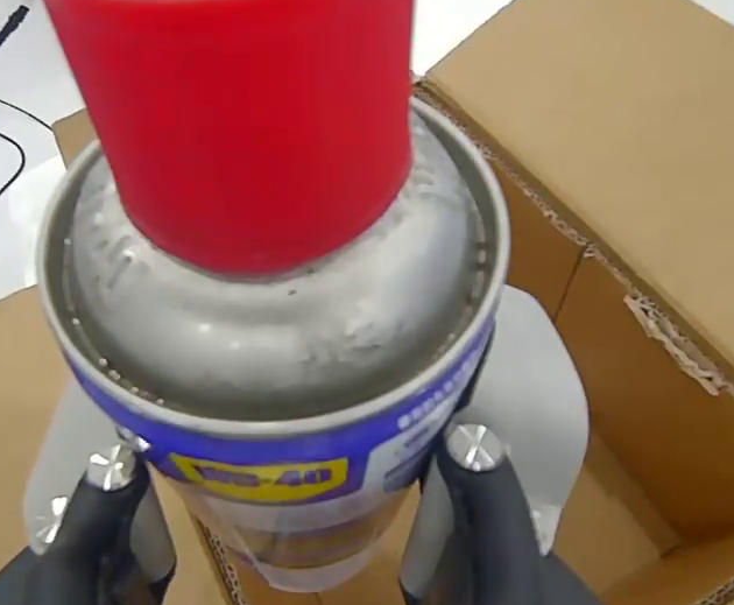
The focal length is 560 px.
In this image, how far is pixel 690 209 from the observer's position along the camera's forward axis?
0.268 metres

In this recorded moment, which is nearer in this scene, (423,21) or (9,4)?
(423,21)

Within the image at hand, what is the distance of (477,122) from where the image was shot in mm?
325

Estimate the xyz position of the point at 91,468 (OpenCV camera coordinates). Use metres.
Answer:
(-0.046, 0.027, 0.085)

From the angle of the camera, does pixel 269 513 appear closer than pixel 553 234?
Yes

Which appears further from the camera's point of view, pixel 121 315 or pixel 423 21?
pixel 423 21

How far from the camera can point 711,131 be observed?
10.85 inches

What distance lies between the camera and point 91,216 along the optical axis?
2.80 inches

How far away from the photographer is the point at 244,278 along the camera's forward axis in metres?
0.065

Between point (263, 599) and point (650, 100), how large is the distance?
31.1cm

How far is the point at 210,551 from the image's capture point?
23.8cm

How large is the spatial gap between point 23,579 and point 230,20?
8.0 centimetres

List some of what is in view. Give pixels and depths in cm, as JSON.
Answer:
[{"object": "red cap", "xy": [227, 48], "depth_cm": 4.4}]

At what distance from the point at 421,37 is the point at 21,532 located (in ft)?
1.945

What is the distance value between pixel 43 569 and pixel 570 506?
359mm

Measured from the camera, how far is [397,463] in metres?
0.088

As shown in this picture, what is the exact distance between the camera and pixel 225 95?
0.156 ft

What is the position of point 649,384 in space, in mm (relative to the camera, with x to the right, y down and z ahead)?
(142, 42, 293)
